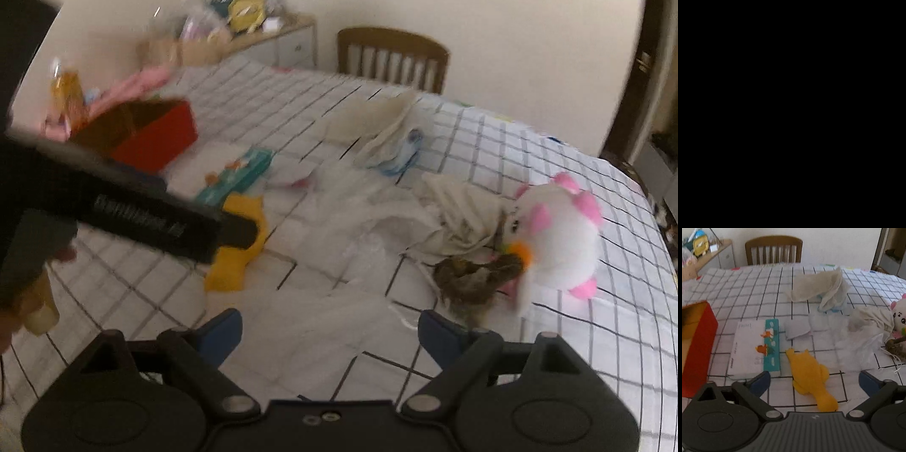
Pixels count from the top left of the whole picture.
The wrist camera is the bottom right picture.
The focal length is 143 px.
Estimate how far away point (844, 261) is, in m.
1.162
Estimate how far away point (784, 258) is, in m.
0.956
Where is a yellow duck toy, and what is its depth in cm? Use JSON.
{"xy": [811, 375], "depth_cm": 19.3}
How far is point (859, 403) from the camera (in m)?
0.193
